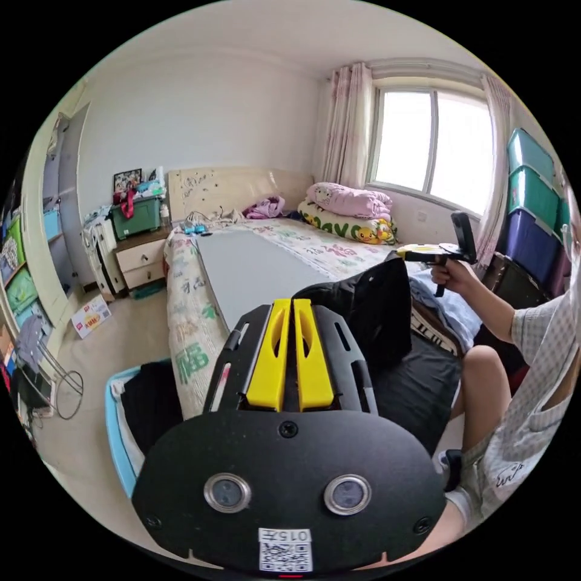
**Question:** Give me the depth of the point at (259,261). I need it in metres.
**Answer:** about 0.736m

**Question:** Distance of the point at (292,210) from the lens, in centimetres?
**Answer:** about 183.4cm

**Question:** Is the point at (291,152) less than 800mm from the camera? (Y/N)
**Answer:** N

